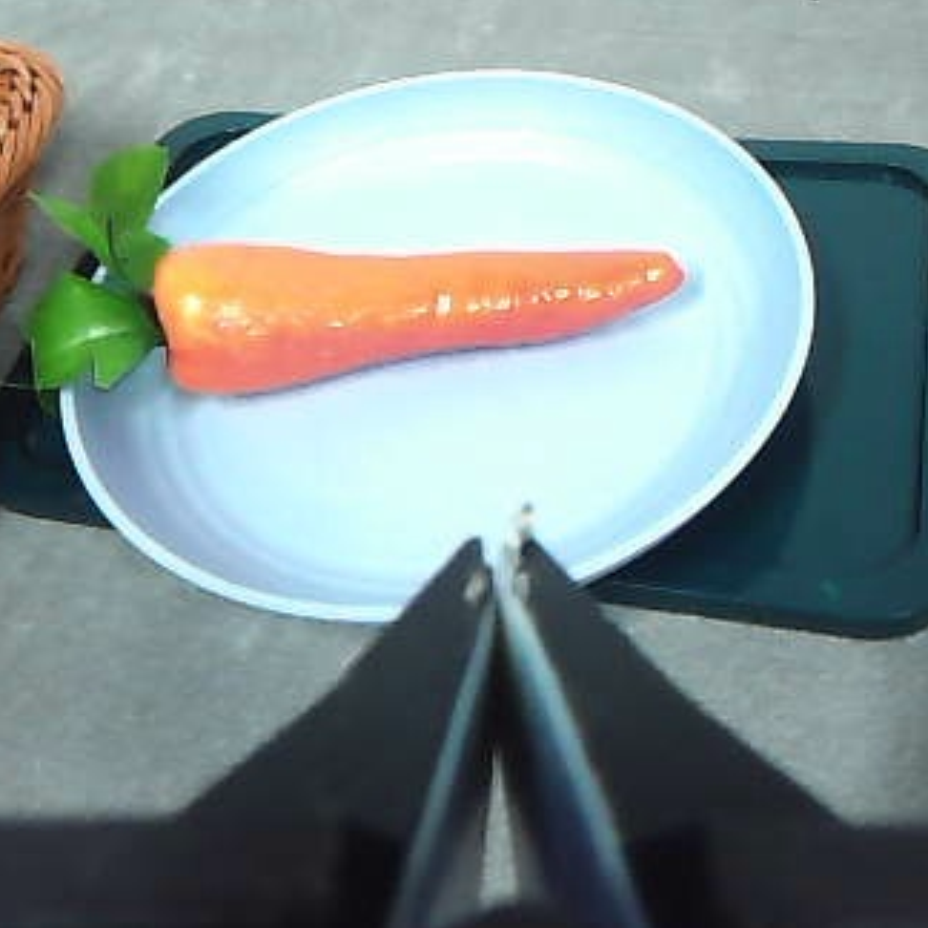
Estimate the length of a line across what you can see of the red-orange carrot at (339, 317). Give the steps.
Physical size ≈ 12.1 cm
Opposite edges: (158, 317), (622, 317)
Apparent size = 622 − 158 = 464 px
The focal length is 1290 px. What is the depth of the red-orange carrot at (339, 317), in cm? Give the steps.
Distance from the camera = focal length × physical size ÷ apparent size = 1290 × 12.1 ÷ 464 = 33.6 cm
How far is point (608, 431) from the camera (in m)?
0.33
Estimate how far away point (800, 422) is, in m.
0.33
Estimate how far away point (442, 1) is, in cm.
49.1
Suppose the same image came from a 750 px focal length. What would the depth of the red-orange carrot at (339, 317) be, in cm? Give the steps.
Distance from the camera = focal length × physical size ÷ apparent size = 750 × 12.1 ÷ 464 = 19.6 cm
